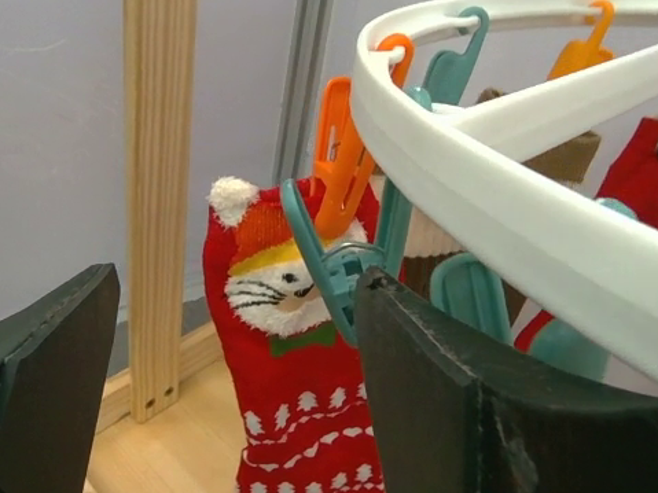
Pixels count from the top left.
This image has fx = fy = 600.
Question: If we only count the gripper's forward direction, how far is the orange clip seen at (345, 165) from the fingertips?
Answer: 5.9 centimetres forward.

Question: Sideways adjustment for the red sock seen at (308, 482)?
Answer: Maybe 3.6 centimetres right.

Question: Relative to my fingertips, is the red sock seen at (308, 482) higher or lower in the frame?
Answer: In the frame, the red sock seen at (308, 482) appears lower than the fingertips.

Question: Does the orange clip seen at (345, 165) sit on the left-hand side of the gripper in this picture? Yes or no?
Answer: no

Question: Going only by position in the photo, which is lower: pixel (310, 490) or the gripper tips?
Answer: Pixel (310, 490) is lower in the photo.

